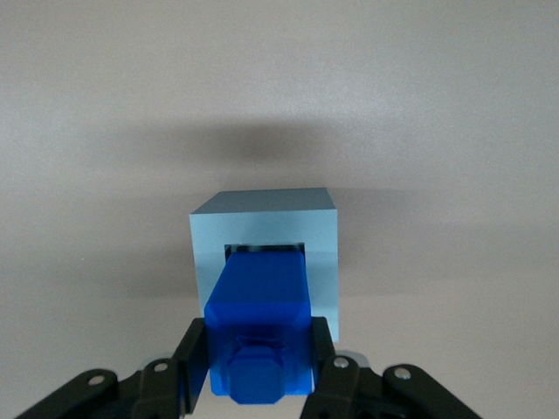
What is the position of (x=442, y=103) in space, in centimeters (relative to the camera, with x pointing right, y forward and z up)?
(12.5, 26.3, 8.4)

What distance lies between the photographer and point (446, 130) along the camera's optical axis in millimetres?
267

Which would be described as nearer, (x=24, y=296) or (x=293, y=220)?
(x=293, y=220)

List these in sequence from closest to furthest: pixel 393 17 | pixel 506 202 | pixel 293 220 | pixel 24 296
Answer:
pixel 293 220 → pixel 393 17 → pixel 506 202 → pixel 24 296

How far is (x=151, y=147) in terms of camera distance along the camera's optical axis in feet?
0.920

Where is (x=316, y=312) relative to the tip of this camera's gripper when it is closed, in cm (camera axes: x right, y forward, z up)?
(3.1, 6.5, -1.4)

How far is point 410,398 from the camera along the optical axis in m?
0.090

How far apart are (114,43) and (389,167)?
240mm

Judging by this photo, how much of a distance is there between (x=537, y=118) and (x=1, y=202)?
45.7 centimetres

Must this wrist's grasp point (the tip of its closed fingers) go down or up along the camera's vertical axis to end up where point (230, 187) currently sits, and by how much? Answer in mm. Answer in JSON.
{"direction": "up", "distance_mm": 73}

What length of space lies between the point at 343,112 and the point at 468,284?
0.186 meters

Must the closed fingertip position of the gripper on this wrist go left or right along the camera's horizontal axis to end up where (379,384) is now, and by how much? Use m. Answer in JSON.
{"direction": "right", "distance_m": 0.039}

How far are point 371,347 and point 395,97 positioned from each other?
0.223 metres

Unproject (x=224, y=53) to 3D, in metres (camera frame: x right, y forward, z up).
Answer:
(-0.046, 0.262, 0.122)

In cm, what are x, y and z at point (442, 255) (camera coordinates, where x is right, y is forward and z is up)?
(13.7, 29.0, -3.9)

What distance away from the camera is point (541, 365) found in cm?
30.8

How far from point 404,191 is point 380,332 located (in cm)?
13.2

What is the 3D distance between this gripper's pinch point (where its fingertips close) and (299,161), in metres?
0.156

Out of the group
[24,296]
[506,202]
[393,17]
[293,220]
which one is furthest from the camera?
[24,296]

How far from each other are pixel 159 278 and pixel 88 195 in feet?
0.315

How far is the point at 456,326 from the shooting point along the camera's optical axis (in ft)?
0.996

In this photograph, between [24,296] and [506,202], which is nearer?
[506,202]

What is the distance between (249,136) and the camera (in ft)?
0.902

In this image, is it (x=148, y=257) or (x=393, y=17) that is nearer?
(x=393, y=17)

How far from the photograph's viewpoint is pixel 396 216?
284mm

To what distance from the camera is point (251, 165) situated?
280mm

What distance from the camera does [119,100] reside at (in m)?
0.273
